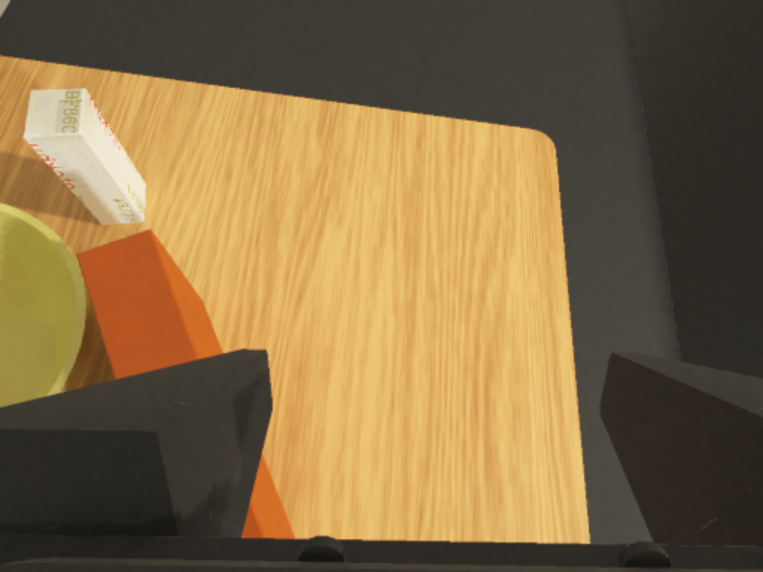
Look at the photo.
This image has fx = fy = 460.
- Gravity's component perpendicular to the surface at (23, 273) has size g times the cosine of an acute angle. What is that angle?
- 43 degrees
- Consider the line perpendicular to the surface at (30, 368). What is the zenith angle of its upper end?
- 0 degrees
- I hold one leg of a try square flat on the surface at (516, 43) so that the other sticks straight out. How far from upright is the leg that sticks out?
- 0 degrees
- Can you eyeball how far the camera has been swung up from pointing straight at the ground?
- 23 degrees
